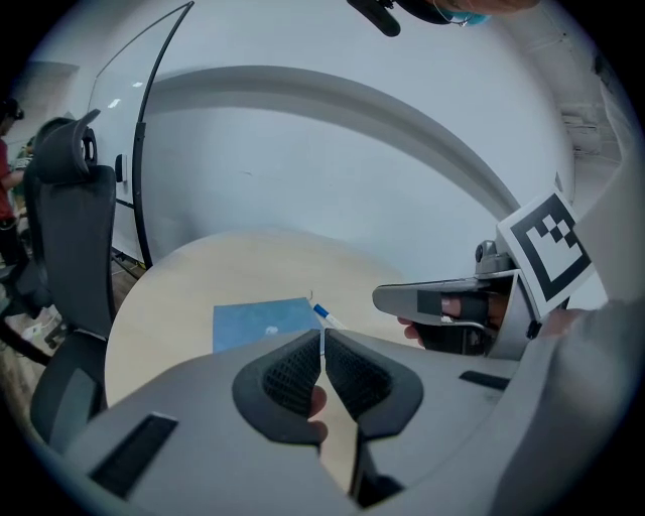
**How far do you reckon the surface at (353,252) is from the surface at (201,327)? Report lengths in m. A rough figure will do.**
0.70 metres

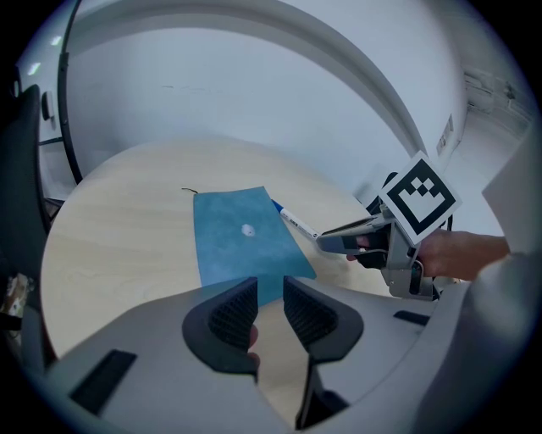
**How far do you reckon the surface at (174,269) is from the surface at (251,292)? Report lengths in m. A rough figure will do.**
0.11 metres

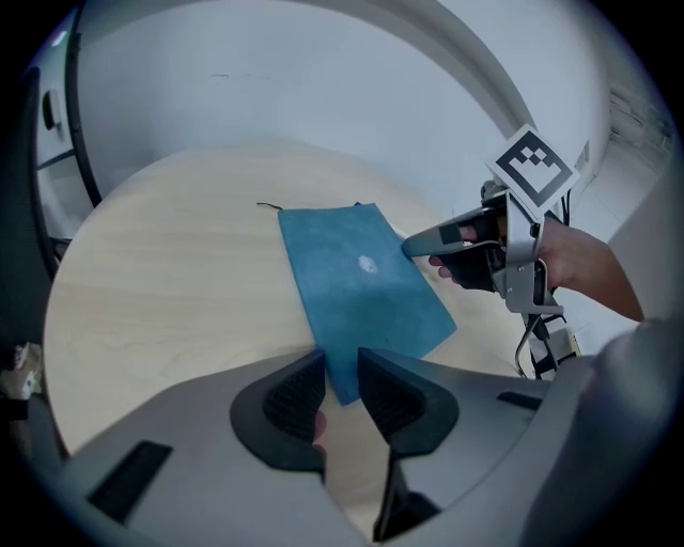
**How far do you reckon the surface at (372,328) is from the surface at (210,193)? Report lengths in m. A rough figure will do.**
0.29 metres

